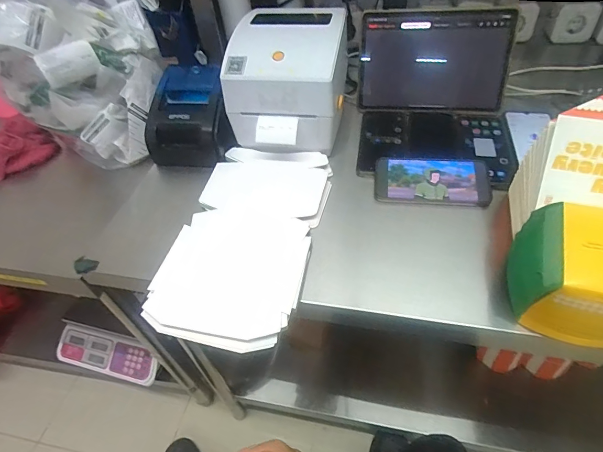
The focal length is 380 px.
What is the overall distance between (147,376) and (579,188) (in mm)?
1035

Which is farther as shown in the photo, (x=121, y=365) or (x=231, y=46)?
(x=121, y=365)

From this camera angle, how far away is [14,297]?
1.226 meters

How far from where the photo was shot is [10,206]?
2.341 feet

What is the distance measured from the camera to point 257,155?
24.70 inches

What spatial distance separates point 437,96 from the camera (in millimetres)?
657

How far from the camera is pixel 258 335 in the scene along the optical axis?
41.3 cm

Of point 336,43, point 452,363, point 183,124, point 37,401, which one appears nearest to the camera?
point 336,43

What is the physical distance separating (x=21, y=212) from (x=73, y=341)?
497 millimetres

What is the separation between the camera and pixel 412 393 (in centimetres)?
101.9

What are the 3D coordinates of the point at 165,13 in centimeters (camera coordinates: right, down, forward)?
(-25.8, -40.5, 71.5)

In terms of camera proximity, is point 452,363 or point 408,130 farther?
point 452,363

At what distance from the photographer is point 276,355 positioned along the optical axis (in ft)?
3.429

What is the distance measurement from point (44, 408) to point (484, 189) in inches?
58.27

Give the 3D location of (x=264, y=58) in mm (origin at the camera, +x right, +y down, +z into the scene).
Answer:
(-53, -242, 541)

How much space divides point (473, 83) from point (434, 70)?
0.071 metres

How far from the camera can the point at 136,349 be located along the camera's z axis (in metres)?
1.039

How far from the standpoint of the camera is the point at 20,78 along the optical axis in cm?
63.8

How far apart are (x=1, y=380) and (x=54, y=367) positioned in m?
0.272

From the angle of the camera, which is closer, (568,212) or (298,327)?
(568,212)

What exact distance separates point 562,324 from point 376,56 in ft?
1.630

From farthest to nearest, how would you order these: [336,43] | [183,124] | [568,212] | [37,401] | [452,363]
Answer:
[37,401] > [452,363] > [183,124] > [336,43] > [568,212]

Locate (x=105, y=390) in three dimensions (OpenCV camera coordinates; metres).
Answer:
(-0.615, 0.517, 1.197)
